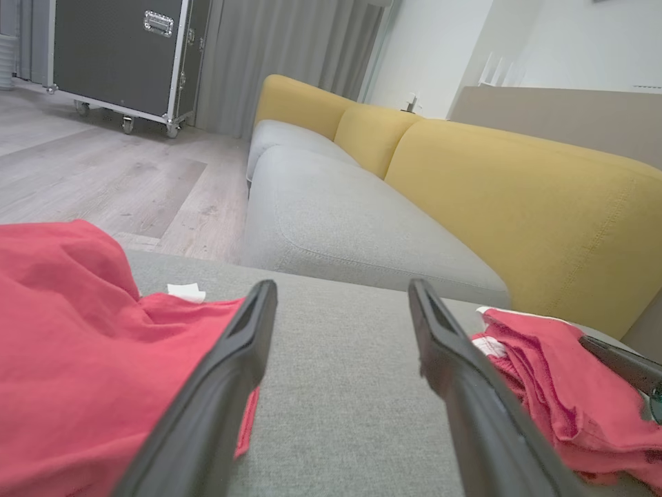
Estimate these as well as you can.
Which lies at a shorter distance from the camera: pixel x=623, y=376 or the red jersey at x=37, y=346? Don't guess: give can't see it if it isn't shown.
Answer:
The red jersey at x=37, y=346
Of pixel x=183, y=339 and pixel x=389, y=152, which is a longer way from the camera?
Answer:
Pixel x=389, y=152
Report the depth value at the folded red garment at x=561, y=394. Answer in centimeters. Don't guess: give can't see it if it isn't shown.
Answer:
22.8 centimeters
